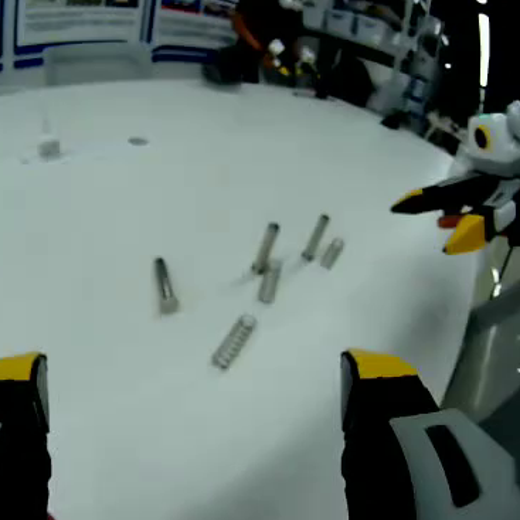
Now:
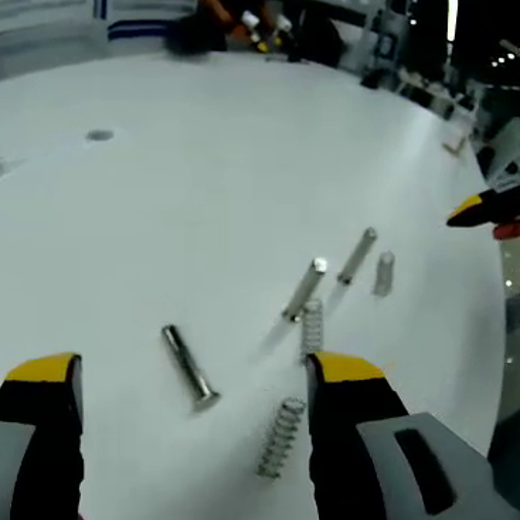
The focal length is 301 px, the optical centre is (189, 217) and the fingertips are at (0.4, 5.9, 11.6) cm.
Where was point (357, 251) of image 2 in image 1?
[316, 233]
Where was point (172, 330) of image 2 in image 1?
[160, 261]
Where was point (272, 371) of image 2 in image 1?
[234, 300]
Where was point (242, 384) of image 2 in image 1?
[209, 304]
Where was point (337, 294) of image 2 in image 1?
[299, 265]
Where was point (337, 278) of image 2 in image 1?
[301, 254]
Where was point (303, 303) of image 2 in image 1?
[265, 259]
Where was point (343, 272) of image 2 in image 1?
[306, 251]
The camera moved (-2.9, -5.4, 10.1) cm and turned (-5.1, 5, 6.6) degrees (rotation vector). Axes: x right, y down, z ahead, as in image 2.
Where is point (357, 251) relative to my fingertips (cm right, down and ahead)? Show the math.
Match in image 1: (316, 233)
Lens distortion: too large to triangulate
Depth ≈ 21.8 cm
Right of the camera ≈ 13.7 cm
Down from the camera ≈ 2.8 cm
From the fingertips = (right, down, depth) − fingertips = (13.7, 2.8, 21.8) − (0.4, 5.9, 11.6) = (13.3, -3.1, 10.2) cm
Would closing now pinch that exact spot? no
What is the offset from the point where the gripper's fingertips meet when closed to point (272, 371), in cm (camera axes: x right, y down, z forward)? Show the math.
Match in image 1: (234, 300)
Lens distortion: too large to triangulate
Depth ≈ 17.6 cm
Right of the camera ≈ 5.5 cm
Down from the camera ≈ 10.3 cm
From the fingertips = (right, down, depth) − fingertips = (5.5, 10.3, 17.6) − (0.4, 5.9, 11.6) = (5.1, 4.4, 6.0) cm
Would closing now pinch that exact spot? no
